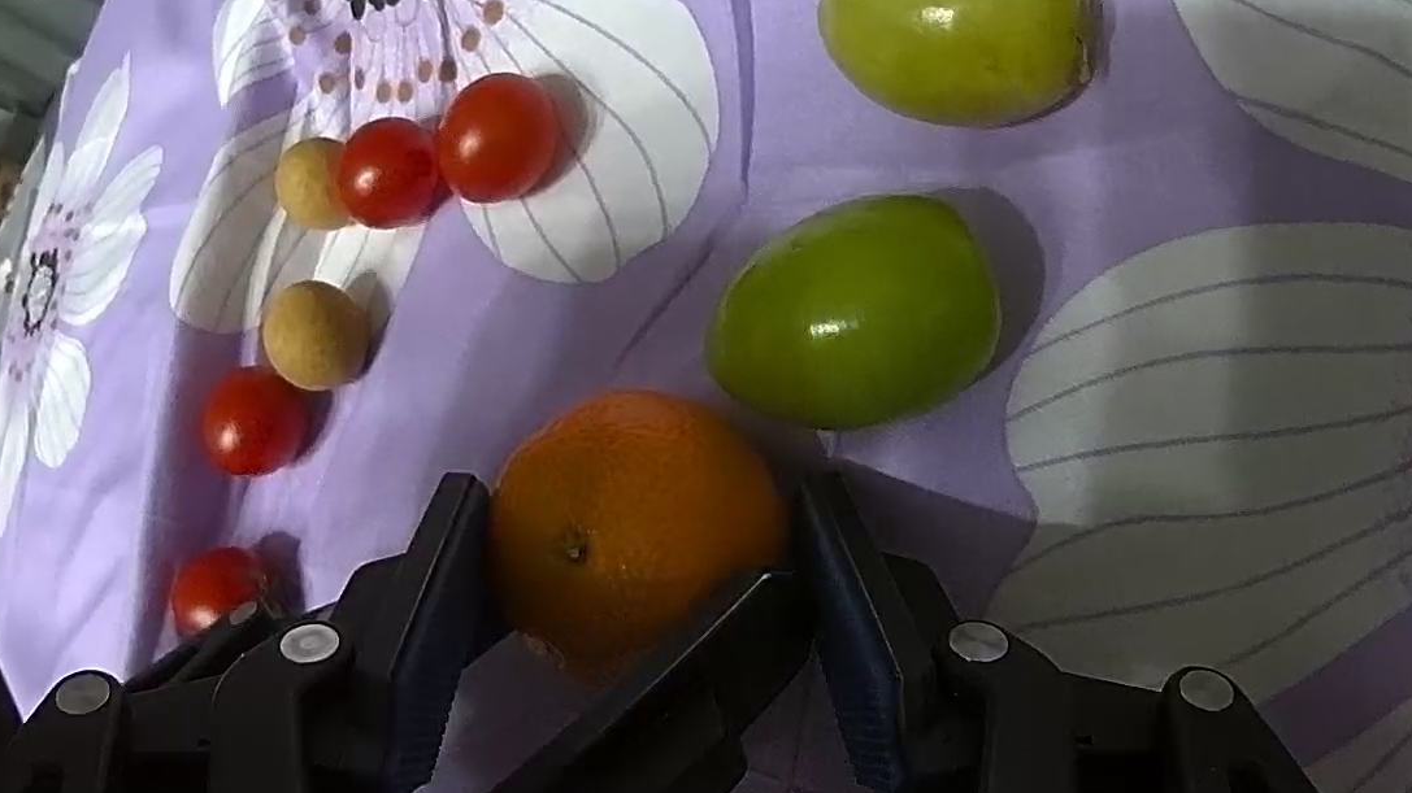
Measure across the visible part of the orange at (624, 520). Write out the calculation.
Real size ≈ 4.2 cm
Edge pixels: (503, 601), (747, 439)
Size in the image = √((747 - 503)² + (601 - 439)²) = 293 px
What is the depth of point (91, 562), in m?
0.24
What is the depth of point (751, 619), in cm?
9.2
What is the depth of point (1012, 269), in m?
0.12
